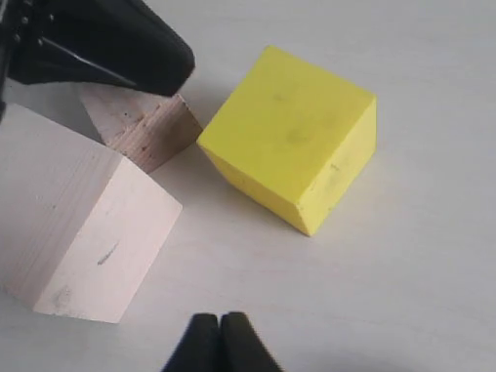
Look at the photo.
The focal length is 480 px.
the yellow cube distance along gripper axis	0.114 m
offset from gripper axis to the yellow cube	0.034 m to the right and 0.030 m up
